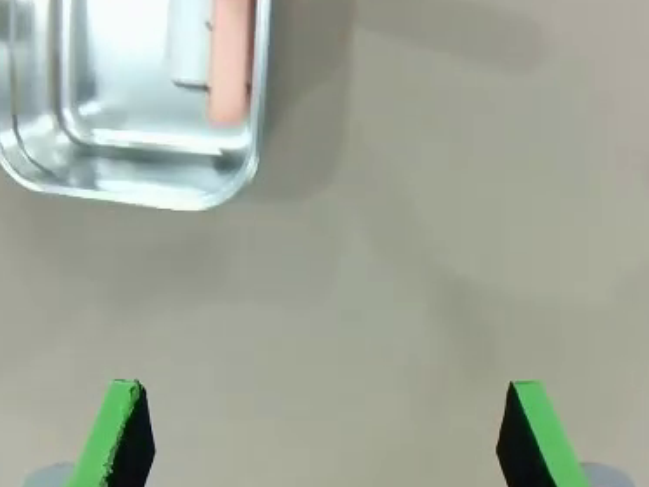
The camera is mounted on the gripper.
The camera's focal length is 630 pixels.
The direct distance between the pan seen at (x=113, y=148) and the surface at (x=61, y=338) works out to 12.8 centimeters.
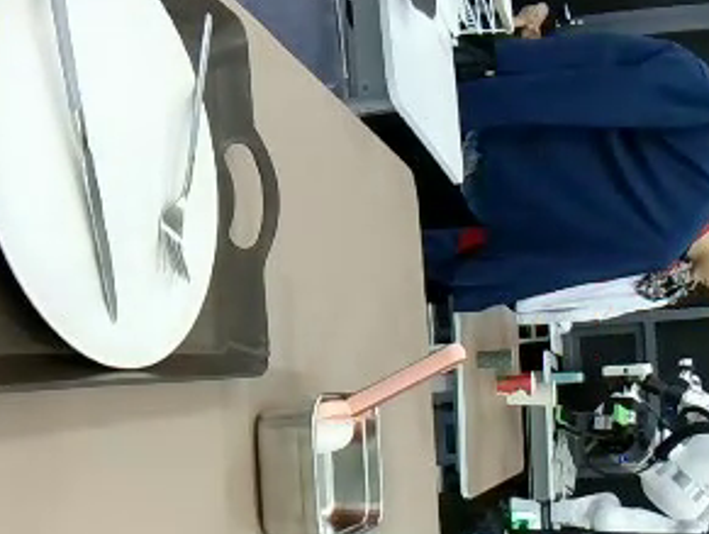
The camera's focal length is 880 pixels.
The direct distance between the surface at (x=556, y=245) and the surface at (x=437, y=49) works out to 57.9 centimeters.
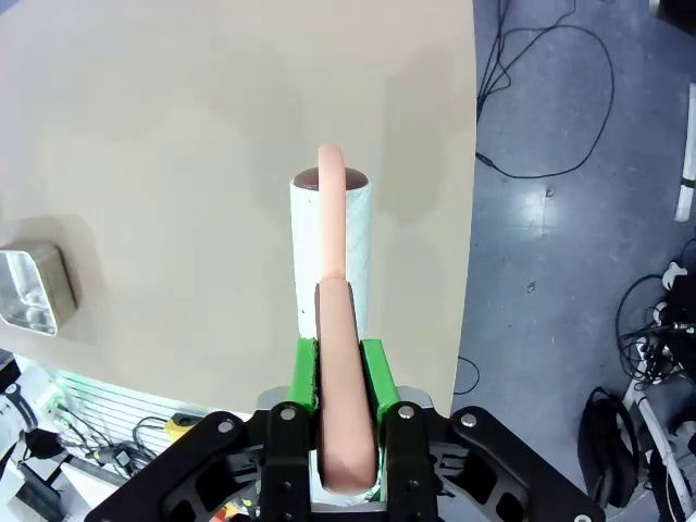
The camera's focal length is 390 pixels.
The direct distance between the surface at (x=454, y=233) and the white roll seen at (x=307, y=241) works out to 18.8 centimeters.
